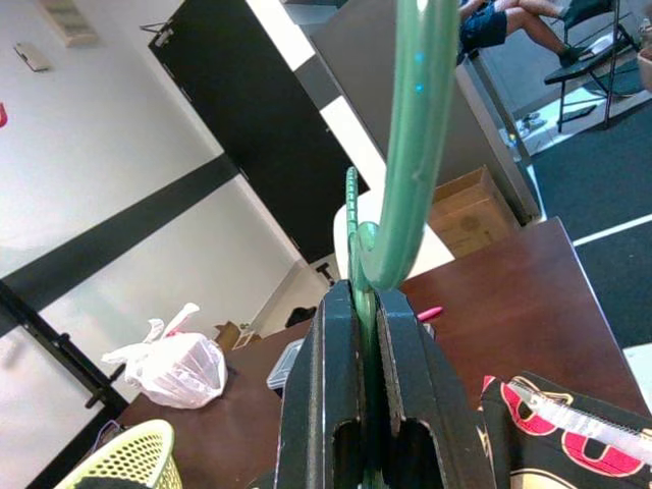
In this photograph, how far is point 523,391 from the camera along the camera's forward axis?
1.084 feet

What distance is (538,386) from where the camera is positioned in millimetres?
333

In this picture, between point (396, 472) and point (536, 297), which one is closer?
point (396, 472)

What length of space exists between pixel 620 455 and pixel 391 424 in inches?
10.63

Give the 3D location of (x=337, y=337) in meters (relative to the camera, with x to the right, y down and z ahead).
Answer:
(0.002, 0.019, 0.078)

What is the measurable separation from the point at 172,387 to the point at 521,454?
592mm

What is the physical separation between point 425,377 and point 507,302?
443 millimetres

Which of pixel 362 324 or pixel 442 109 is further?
pixel 362 324

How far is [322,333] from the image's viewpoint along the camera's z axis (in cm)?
8.0

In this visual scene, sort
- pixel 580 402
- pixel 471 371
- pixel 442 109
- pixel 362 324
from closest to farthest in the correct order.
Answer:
pixel 442 109 < pixel 362 324 < pixel 580 402 < pixel 471 371

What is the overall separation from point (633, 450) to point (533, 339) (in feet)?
0.491

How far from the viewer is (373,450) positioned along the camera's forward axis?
0.073 meters

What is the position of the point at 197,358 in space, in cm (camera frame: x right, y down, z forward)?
(-22.5, 20.7, 71.7)

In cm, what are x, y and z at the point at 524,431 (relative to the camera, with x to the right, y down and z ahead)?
(14.3, 13.9, 29.6)

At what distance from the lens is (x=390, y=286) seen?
6.7 cm

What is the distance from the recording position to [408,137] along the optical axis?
0.201 feet

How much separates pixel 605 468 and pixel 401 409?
0.877ft

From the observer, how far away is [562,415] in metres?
0.292

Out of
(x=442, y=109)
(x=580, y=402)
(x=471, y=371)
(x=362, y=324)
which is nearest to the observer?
(x=442, y=109)

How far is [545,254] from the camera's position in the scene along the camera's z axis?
0.509m

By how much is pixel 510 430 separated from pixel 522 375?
69 mm

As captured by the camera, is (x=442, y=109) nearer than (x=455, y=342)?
Yes

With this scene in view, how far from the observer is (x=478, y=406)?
1.153 ft
